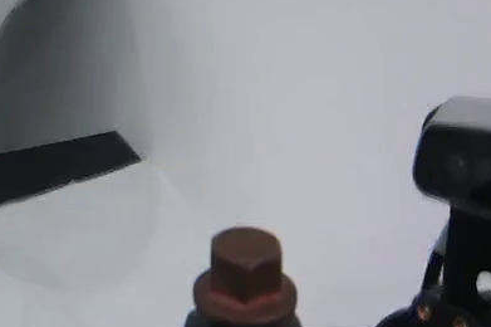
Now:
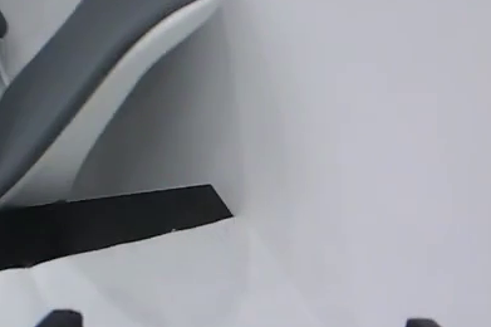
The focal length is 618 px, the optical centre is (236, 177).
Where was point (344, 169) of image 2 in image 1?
[244, 98]
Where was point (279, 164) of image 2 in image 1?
[177, 99]
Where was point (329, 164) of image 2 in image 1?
[229, 94]
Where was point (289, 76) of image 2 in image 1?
[178, 1]
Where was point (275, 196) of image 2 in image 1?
[176, 135]
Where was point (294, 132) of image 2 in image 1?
[189, 63]
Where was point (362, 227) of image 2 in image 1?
[267, 158]
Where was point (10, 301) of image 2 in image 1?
out of view
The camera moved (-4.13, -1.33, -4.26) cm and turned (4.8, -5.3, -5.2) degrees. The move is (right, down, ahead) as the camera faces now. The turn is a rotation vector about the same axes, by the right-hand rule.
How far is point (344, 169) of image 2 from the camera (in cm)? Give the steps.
Match in image 1: (244, 98)
Lens distortion: small
Corrected for the turn = (244, 98) rotated by (-4.8, 5.3, 5.2) degrees = (306, 153)
Disparity in x = 306 - 344 = -38 px
Pixels from centre = 306 - 236 = 70 px
Depth = (focal length * move right - pixels from centre * move ahead) / disparity = (618 * (-4.13) - 70 * (-4.26)) / (-38) = (-2552.34 - (-298.2)) / (-38) = -2254.14 / (-38) = 59.3 cm
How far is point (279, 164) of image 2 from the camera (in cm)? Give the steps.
Match in image 1: (177, 99)
Lens distortion: small
Corrected for the turn = (177, 99) rotated by (-4.8, 5.3, 5.2) degrees = (239, 149)
Disparity in x = 239 - 279 = -40 px
Pixels from centre = 239 - 236 = 3 px
Depth = (focal length * move right - pixels from centre * move ahead) / disparity = (618 * (-4.13) - 3 * (-4.26)) / (-40) = (-2552.34 - (-12.78)) / (-40) = -2539.56 / (-40) = 63.5 cm
